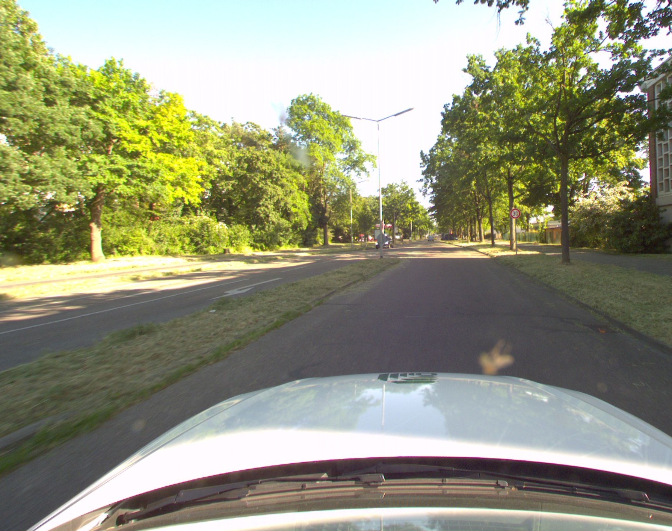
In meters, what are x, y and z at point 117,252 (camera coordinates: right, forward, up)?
(-16.91, 32.67, 1.19)

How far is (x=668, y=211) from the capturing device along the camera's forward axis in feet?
55.8

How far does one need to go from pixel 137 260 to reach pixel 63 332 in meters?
24.2

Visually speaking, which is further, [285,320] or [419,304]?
[419,304]

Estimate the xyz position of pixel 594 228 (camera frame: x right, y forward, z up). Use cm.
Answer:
(1940, 2434, 264)

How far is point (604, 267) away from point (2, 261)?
3303 centimetres

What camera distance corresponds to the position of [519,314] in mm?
6584

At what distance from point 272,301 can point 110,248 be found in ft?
94.8

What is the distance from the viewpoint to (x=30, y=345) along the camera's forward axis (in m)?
6.69

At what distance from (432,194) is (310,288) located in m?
44.1

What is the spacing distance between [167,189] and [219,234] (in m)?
12.8

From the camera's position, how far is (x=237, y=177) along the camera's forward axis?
49.8 meters

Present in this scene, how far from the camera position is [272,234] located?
4357cm

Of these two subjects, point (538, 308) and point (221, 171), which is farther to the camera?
point (221, 171)

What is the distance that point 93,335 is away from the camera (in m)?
7.23

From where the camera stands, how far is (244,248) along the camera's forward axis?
4048cm

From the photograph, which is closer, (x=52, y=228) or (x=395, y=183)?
(x=52, y=228)

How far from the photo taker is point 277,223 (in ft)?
148

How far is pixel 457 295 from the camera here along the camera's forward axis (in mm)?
8945

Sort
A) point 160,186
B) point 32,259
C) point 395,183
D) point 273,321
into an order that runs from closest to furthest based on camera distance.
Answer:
point 273,321
point 160,186
point 32,259
point 395,183

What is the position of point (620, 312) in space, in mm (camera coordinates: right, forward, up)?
(4887, 5587, -826)

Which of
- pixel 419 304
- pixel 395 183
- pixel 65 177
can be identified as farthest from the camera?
pixel 395 183

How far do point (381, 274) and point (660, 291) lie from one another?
356 inches
